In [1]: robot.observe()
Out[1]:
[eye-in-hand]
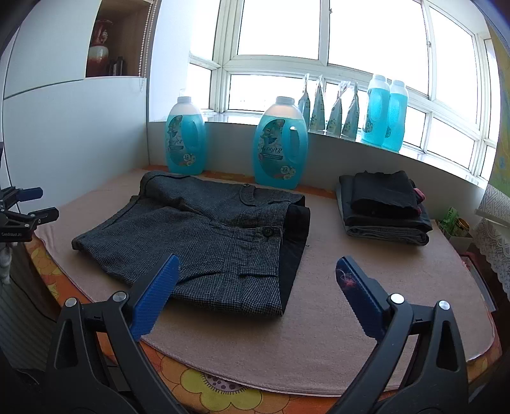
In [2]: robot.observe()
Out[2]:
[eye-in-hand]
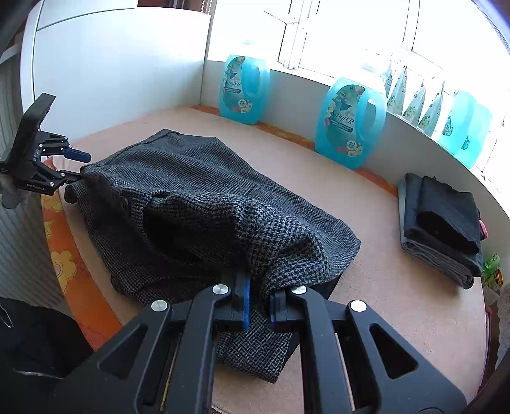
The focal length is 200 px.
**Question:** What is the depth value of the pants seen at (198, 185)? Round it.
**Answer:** 26 cm

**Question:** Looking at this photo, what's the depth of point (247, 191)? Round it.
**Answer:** 26 cm

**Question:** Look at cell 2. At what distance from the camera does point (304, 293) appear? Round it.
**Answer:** 8 cm

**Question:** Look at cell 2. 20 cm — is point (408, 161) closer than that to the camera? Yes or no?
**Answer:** No

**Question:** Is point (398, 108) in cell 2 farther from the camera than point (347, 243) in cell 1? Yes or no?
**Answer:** Yes

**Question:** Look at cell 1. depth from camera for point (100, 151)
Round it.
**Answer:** 52 cm

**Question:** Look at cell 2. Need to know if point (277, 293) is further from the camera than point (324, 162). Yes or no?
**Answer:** No

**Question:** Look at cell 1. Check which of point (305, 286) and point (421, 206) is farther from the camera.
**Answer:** Point (421, 206)

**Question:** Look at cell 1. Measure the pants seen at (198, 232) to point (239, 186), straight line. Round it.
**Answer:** 23 cm

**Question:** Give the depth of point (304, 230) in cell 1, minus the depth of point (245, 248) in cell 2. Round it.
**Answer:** 26 cm

